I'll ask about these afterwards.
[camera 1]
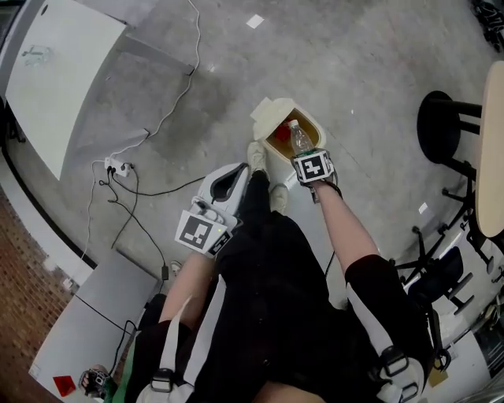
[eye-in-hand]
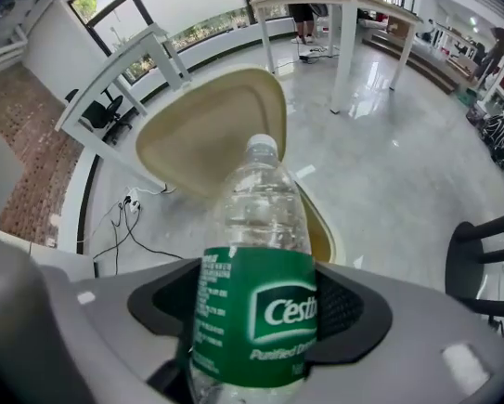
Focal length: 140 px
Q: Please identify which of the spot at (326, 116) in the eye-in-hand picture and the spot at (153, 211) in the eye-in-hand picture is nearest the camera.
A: I'd say the spot at (326, 116) in the eye-in-hand picture.
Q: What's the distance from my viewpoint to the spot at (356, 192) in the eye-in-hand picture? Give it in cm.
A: Estimated at 62.1cm.
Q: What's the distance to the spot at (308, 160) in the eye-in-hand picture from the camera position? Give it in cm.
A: Maybe 73.6cm.
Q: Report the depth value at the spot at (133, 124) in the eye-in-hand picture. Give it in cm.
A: That's 166.2cm.
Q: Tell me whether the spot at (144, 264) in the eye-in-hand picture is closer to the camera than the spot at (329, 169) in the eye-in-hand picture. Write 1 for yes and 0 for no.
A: 0
